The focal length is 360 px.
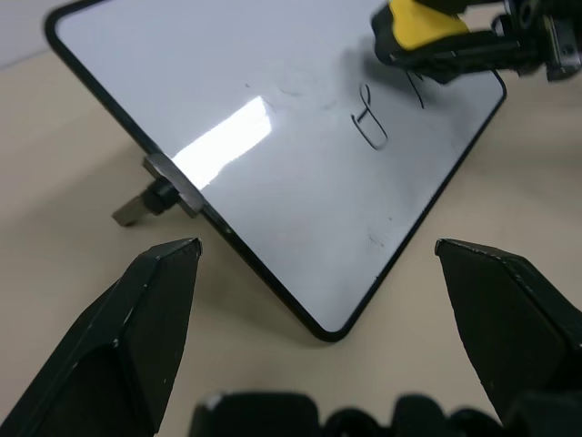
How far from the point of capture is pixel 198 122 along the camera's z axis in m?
0.17

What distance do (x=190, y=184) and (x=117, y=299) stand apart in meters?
0.10

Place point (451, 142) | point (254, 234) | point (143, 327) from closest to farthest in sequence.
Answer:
point (143, 327) → point (254, 234) → point (451, 142)

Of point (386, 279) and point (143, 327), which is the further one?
point (386, 279)

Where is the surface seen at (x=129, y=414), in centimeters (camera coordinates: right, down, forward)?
(-3.0, 3.6, 6.5)

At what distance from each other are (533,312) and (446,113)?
223mm

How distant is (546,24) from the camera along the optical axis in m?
0.19

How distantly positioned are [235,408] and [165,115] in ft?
0.46

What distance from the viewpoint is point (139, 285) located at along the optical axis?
0.224 feet

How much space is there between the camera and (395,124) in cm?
23.0

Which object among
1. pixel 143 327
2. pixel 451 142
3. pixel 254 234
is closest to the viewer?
pixel 143 327

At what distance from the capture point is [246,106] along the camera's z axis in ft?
0.60

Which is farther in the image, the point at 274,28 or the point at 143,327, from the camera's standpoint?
the point at 274,28

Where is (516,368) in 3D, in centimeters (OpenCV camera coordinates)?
(4.5, 2.9, 7.0)

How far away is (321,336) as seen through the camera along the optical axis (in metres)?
0.18

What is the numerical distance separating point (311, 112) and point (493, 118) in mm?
200

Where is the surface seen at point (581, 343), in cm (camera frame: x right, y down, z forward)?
(4.8, 2.0, 5.8)

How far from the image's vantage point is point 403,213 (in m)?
0.22

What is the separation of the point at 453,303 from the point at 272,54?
0.525ft

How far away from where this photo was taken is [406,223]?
0.724 feet

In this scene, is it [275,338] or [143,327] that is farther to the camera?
[275,338]

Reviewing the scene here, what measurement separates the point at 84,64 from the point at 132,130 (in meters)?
0.03

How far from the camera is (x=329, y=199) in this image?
0.20 m
